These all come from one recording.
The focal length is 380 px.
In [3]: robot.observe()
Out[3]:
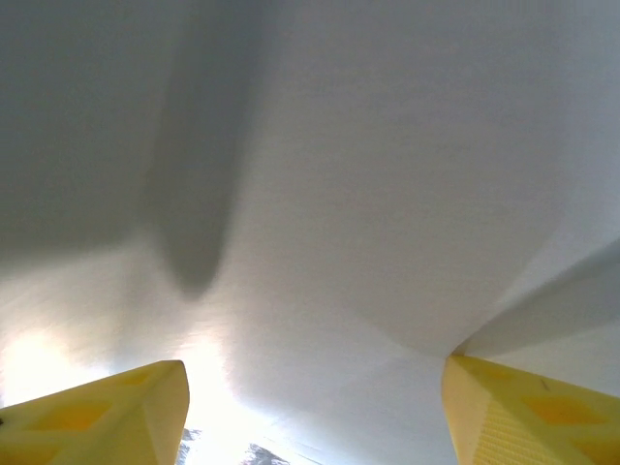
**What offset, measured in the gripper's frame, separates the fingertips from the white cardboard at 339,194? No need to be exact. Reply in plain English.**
0 in to the right, 2 in up and 0 in back, gripper frame.

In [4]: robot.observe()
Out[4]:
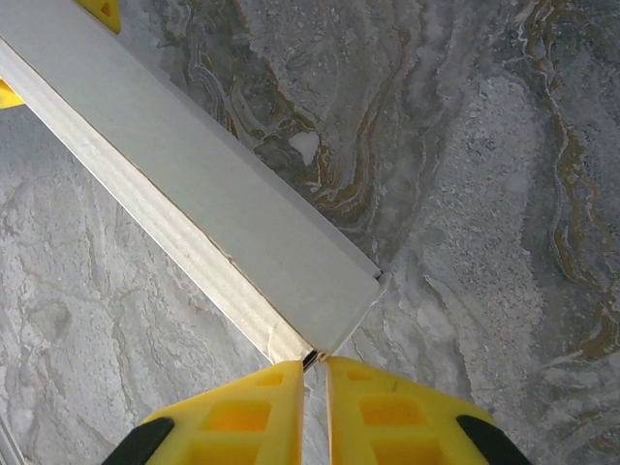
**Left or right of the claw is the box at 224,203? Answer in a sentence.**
I'd say left.

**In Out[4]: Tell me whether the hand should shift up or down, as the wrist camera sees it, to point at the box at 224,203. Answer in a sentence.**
It's up.

